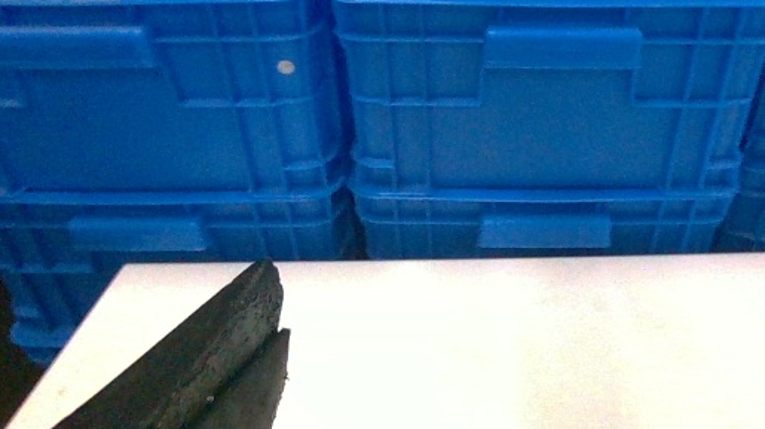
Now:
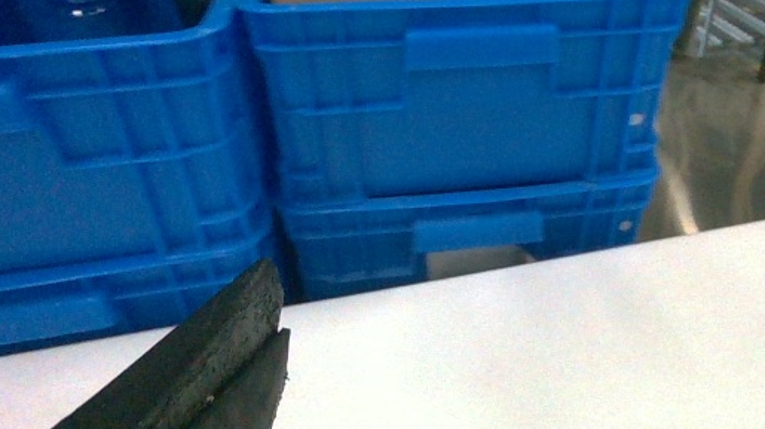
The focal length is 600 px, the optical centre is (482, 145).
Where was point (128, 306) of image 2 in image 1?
[618, 233]
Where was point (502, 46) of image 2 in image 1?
out of view
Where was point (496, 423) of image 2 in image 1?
out of view
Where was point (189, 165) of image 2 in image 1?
[723, 115]
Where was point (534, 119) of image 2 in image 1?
out of view
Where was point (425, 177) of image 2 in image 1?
out of view
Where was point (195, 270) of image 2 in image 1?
[682, 209]
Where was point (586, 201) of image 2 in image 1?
out of view
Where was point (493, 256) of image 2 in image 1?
out of view
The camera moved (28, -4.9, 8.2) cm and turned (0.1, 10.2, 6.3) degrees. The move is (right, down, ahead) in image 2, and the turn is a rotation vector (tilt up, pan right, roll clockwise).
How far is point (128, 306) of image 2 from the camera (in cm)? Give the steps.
In image 1: (618, 233)
Lens distortion: small
Without the rotation = (618, 233) rotated by (-0.1, -10.2, -6.3) degrees = (518, 223)
Disparity in x = 518 - 128 = 390 px
Pixels from centre = 518 - 482 = 36 px
Depth = (focal length · move right - pixels from centre · move ahead) / disparity = (600 · 28 - 36 · 8.2) / 390 = (16800 - 295.2) / 390 = 16504.8 / 390 = 42.3 cm
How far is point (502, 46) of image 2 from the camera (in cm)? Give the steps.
In image 1: out of view, so can't triangulate
Depth ≈ 40.9 cm
